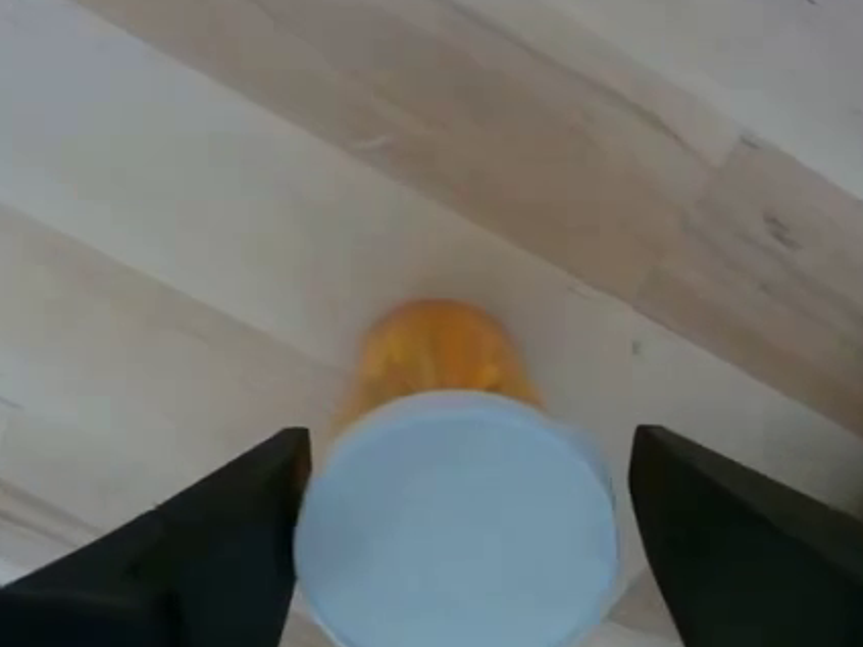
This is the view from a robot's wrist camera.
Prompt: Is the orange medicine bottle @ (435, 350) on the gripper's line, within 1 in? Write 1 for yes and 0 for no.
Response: 1

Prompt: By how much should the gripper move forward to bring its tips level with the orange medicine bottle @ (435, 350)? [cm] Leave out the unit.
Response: 2.0

